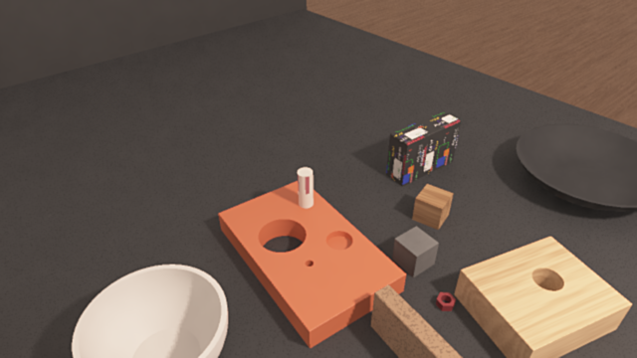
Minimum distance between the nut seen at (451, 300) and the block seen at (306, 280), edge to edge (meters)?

0.034

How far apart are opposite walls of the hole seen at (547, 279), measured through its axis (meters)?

0.028

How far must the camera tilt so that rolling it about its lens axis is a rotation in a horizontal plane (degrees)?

53

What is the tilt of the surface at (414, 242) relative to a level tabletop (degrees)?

0

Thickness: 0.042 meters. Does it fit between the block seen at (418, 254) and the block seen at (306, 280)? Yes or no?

no

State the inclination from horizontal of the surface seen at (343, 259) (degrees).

0

